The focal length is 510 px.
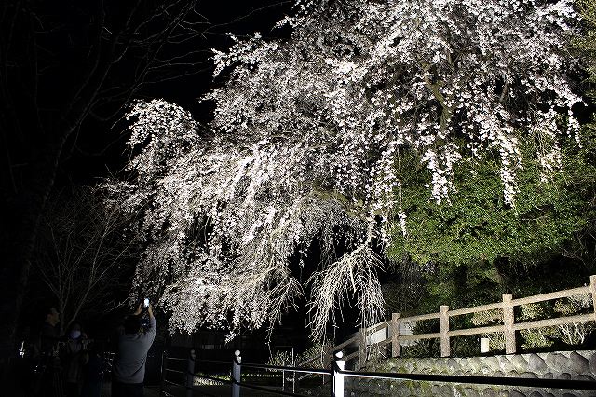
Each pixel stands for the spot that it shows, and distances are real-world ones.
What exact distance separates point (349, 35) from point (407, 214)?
3.84 m

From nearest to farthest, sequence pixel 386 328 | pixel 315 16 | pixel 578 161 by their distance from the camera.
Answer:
1. pixel 578 161
2. pixel 315 16
3. pixel 386 328

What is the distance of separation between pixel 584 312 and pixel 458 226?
8.24ft

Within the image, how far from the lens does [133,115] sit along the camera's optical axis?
10.9 metres

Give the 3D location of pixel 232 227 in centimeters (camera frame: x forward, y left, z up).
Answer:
(1115, 144, -64)

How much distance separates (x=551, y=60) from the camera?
8.77 m

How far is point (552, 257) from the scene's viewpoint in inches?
425

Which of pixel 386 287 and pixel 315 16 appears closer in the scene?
pixel 315 16

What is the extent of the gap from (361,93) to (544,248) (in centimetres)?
462

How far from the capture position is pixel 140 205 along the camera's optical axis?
11797mm

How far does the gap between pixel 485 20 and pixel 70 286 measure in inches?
631

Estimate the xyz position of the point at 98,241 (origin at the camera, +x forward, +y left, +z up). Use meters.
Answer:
(18.28, 7.20, -1.56)

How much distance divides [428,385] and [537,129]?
506cm

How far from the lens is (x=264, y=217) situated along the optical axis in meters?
10.2

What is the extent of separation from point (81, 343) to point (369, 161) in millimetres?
7026

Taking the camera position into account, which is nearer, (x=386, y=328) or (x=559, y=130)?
(x=559, y=130)

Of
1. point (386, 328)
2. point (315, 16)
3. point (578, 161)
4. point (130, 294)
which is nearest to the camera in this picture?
point (578, 161)

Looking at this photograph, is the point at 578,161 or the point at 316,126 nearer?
the point at 578,161

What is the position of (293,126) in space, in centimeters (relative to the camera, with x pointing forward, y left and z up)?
(1125, 9, 160)

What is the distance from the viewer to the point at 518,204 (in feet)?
29.9

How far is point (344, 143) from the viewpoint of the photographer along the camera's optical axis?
1001cm

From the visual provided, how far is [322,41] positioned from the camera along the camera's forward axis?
10.5 m

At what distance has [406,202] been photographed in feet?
33.7
